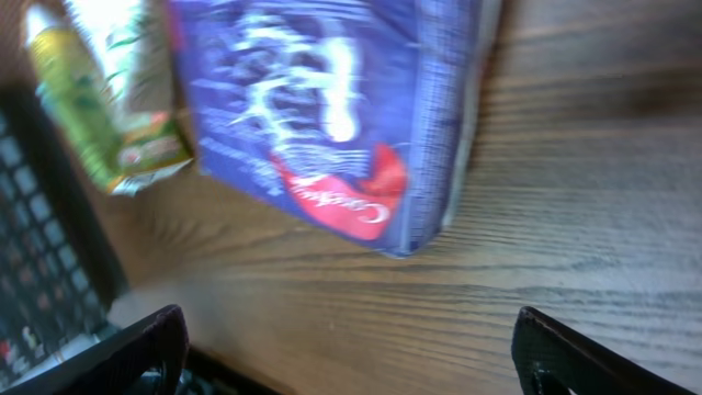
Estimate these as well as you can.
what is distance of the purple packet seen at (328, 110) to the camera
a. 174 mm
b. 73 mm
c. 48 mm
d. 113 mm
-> d
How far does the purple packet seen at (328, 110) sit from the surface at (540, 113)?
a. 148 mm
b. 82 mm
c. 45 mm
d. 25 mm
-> b
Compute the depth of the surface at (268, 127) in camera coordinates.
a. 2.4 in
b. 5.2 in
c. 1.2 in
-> b
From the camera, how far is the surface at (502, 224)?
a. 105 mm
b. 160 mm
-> b
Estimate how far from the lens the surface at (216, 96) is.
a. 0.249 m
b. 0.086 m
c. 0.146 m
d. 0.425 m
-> c
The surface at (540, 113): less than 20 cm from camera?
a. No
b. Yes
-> b
